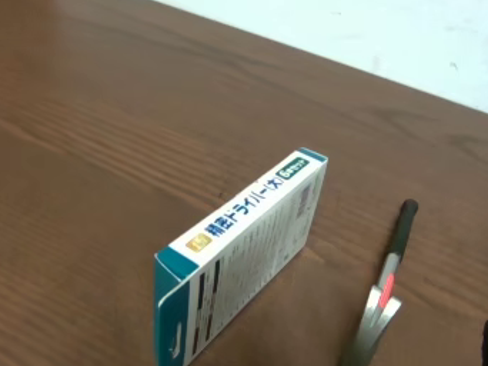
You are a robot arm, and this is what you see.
Along the tool's pointing axis, how far past the tip is the box at x=229, y=255? -> 11.7 cm
side-to-side offset of the box at x=229, y=255 from fingertips -> Left 1.1 cm
